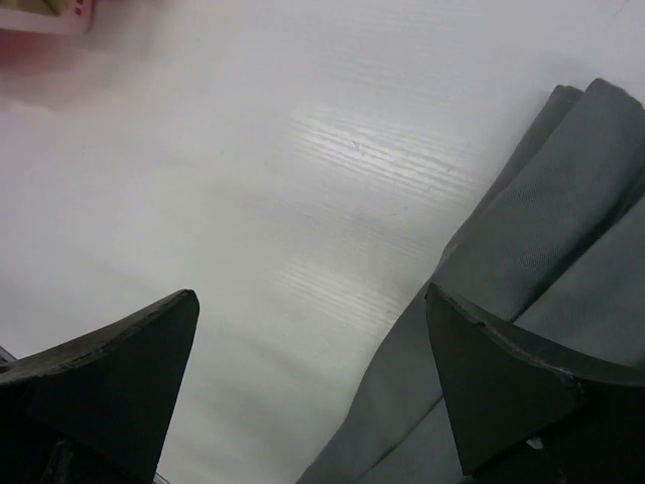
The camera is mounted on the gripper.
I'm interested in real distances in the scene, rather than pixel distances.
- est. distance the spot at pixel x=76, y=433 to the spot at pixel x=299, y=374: 26.2 centimeters
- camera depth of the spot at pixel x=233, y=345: 35.4 centimeters
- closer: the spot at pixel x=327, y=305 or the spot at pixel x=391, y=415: the spot at pixel x=391, y=415
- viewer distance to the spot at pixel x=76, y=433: 7.7 centimeters
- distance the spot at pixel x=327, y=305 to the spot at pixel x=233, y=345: 10.3 centimeters
